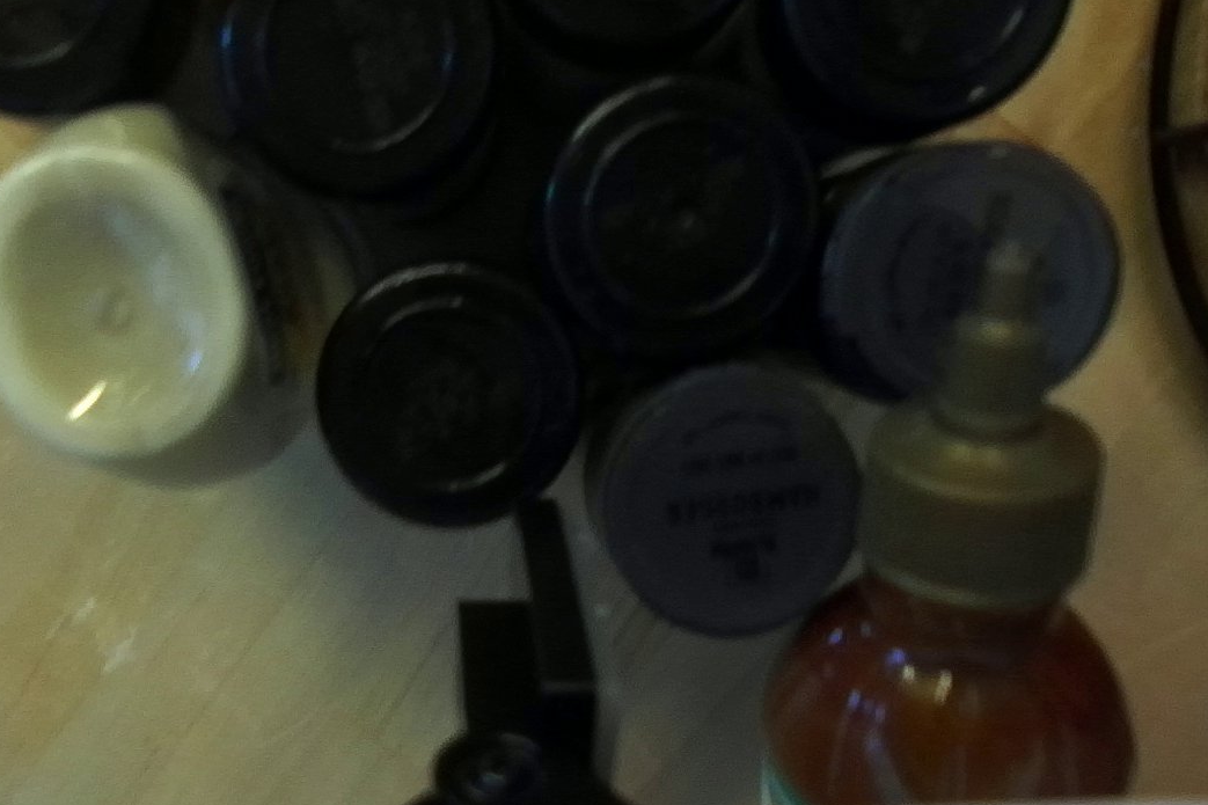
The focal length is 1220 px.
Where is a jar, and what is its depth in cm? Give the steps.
Pixel: (681, 211)
Edge pixels: (553, 282), (801, 149)
Size in pixels = √((801 − 553)² + (282 − 149)²) = 281 px
Real size ≈ 4.3 cm
Distance = focal length × real size / size in pixels = 1220 × 4.3 / 281 = 18.7 cm
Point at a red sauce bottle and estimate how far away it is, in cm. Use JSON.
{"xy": [946, 701], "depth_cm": 18.5}
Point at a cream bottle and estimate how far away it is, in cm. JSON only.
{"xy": [114, 305], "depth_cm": 16.9}
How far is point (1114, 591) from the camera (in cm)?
30.4
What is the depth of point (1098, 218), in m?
0.18
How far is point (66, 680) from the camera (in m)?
0.32
